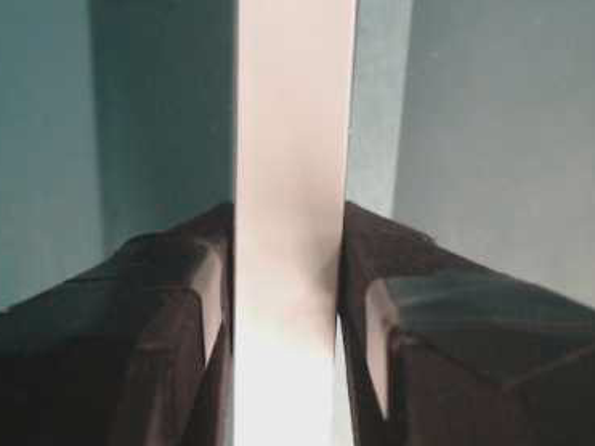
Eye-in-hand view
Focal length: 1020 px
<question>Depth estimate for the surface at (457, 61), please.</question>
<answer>~22.2 cm</answer>
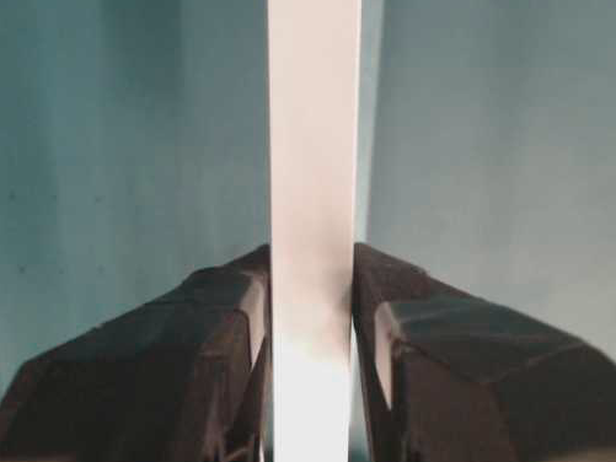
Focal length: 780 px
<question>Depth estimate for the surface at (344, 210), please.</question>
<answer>~13.8 cm</answer>
